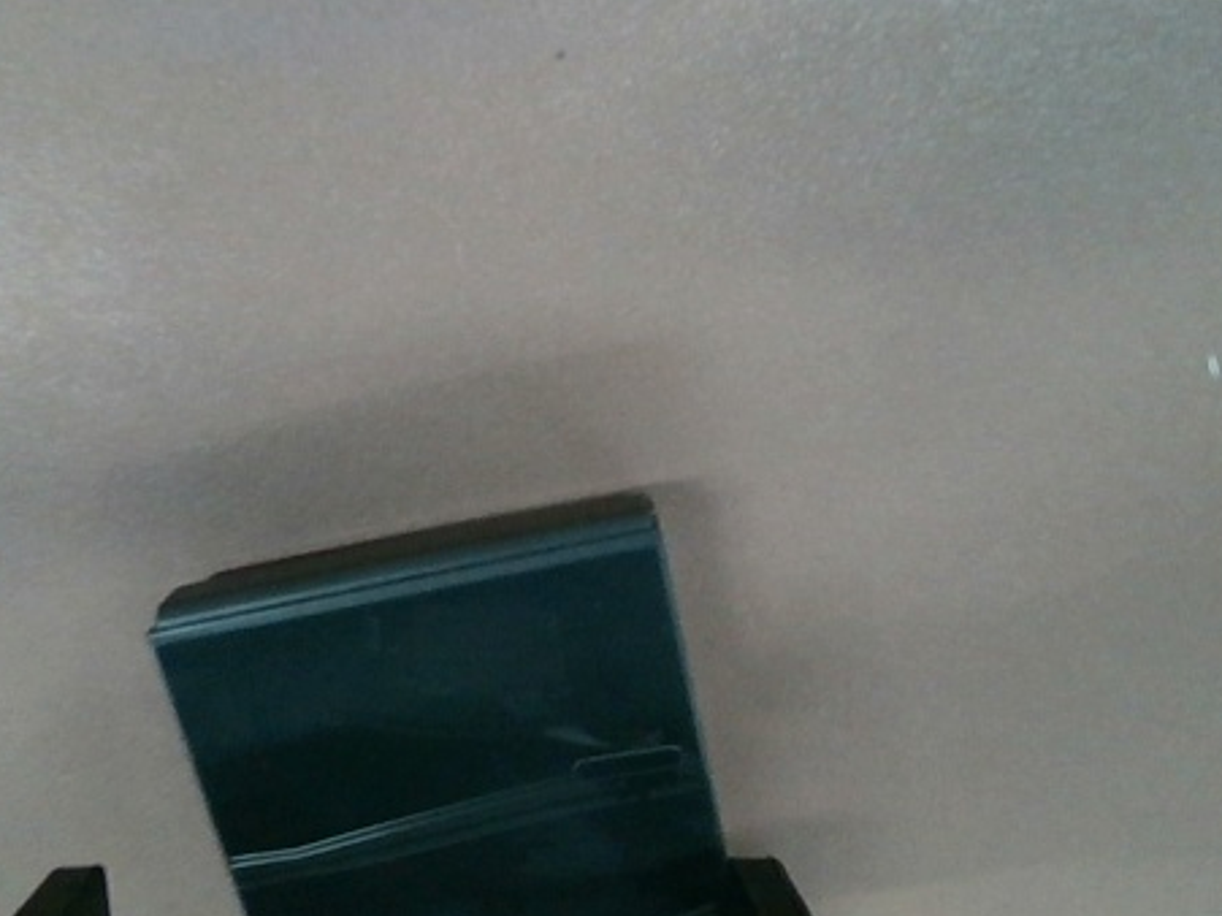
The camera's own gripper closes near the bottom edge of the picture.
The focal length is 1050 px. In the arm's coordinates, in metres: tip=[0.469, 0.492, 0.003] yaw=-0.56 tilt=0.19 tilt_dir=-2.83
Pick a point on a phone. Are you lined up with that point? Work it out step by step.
Phone: at (459, 781)
Spot straight below the gripper: (419, 881)
Error right in the image: about 0.008 m
Error up in the image: about 0.024 m
Image right, in the arm's axes = (cos(yaw), sin(yaw)) = (cos(-0.56), sin(-0.56)) = (0.847, -0.531)
Image up, in the arm's axes = (-sin(yaw), cos(yaw)) = (0.531, 0.847)
Move = error right * image right + error up * image up = 0.008 * (0.847, -0.531) + 0.024 * (0.531, 0.847) = (0.020, 0.016) m
Goal = tip + move = (0.469, 0.492) + (0.020, 0.016) = (0.489, 0.508) m
Length of the move = sqrt(0.020^2 + 0.016^2) = 0.026 m
Lined up (within 0.02 m)? 0.026 >= 0.02, so no
